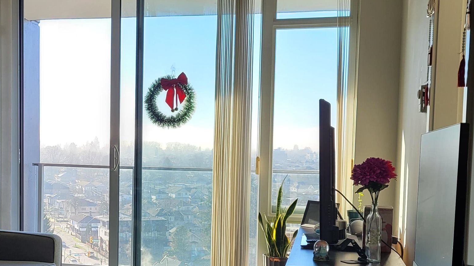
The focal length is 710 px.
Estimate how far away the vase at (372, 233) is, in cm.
321.6
